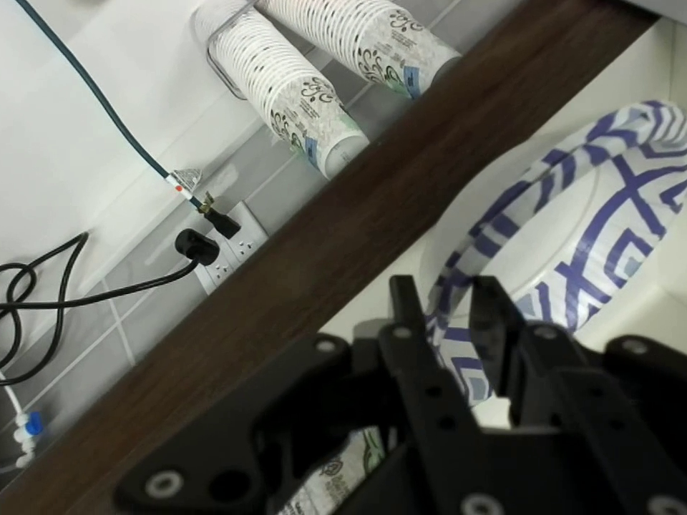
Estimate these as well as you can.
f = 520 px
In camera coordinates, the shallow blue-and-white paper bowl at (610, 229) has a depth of 26 centimeters.
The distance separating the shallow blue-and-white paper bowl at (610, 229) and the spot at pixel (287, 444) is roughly 22 centimeters.
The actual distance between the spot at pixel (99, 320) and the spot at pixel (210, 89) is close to 40 centimeters.
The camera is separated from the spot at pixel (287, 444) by 10 centimeters.
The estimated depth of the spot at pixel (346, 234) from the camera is 23 centimeters.
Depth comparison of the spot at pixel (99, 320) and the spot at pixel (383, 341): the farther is the spot at pixel (99, 320).
